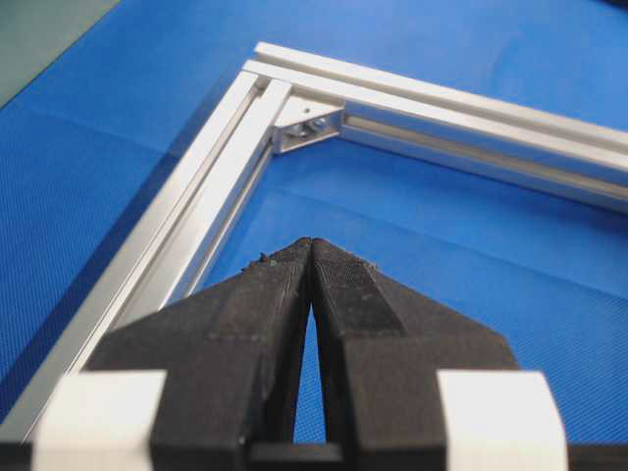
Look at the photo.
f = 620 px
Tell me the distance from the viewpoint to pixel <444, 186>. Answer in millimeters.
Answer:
Looks like 321 mm.
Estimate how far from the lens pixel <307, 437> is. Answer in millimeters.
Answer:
I'd estimate 227 mm.
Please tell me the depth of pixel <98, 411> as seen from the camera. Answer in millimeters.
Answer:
64 mm.
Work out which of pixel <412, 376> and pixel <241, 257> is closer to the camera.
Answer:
Pixel <412, 376>, by the look of it.
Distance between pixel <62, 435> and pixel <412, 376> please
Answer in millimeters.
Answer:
About 37 mm apart.
